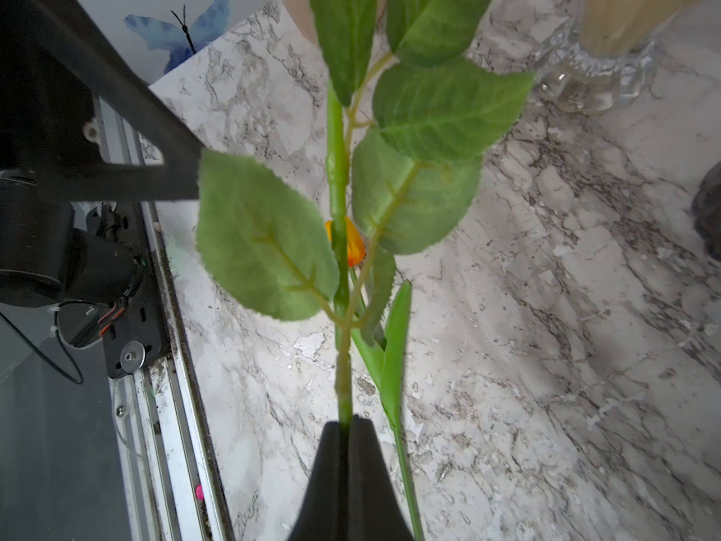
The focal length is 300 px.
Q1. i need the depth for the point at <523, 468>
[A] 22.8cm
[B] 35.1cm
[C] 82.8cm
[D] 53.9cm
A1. A

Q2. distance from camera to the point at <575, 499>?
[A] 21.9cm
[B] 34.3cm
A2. A

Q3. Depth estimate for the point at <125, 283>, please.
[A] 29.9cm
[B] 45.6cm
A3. A

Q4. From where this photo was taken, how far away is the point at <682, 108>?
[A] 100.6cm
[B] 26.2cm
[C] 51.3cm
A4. B

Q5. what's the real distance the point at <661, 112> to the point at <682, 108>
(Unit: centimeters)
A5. 1.4cm

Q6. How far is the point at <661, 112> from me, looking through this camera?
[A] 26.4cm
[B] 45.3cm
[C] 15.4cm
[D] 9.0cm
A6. A

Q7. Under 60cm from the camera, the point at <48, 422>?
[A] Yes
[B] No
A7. A

